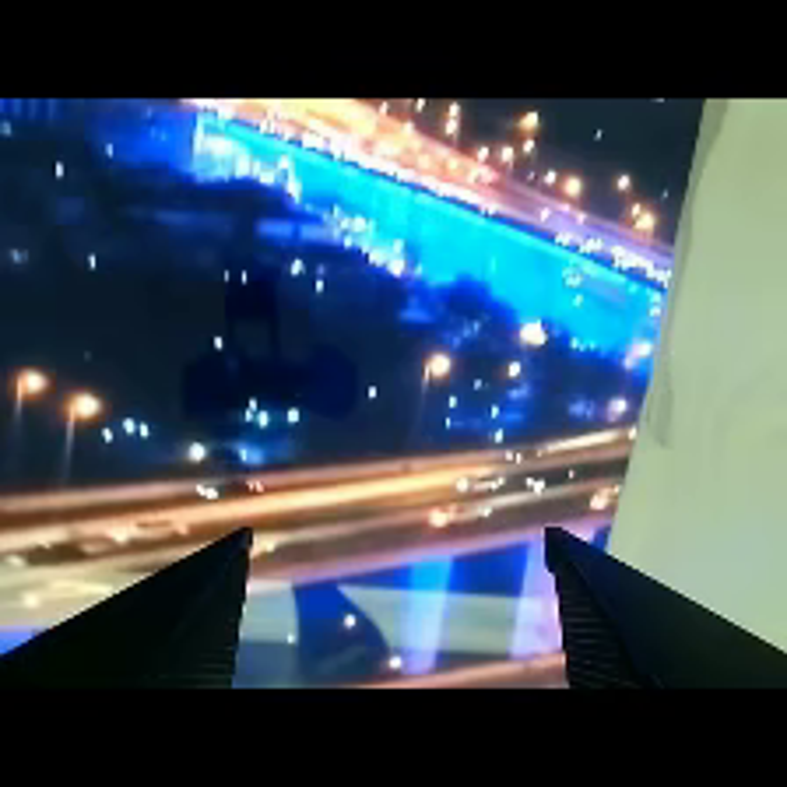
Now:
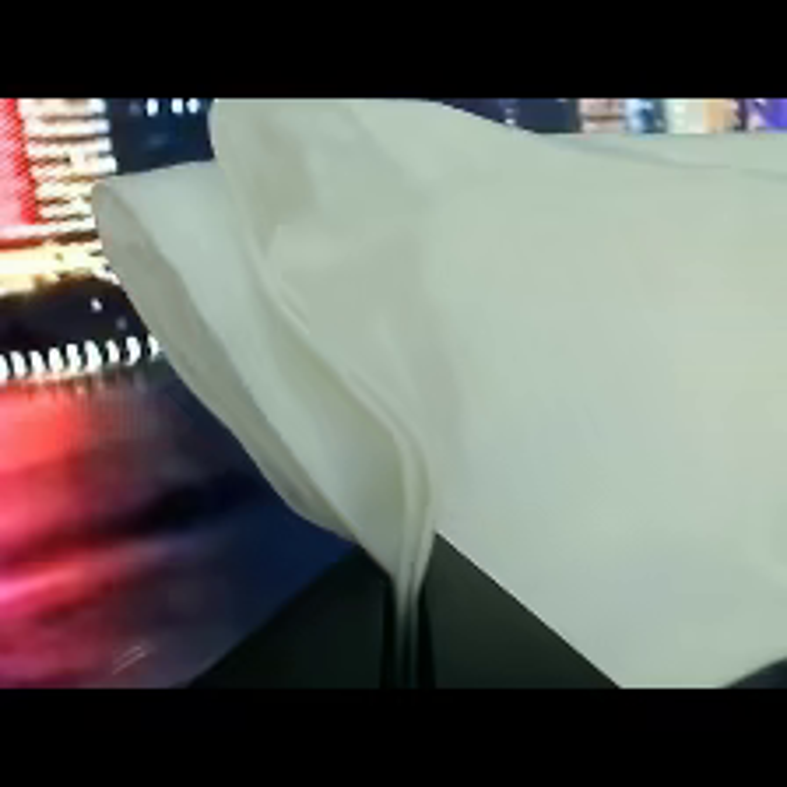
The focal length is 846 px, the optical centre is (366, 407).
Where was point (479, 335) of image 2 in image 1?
out of view
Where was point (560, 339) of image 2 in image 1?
out of view
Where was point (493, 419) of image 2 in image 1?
out of view
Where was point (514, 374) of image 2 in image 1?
out of view
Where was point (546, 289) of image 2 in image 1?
out of view
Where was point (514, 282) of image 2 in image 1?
out of view
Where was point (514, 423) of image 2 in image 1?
out of view
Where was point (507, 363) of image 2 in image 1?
out of view
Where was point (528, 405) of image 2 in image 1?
out of view
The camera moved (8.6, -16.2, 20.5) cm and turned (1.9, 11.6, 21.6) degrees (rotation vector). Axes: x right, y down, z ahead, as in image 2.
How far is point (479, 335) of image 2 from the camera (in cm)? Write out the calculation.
Same point in image 1: out of view, so can't triangulate
Depth ≈ 19.8 cm
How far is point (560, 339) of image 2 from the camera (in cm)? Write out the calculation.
Same point in image 1: out of view, so can't triangulate
Depth ≈ 20.7 cm
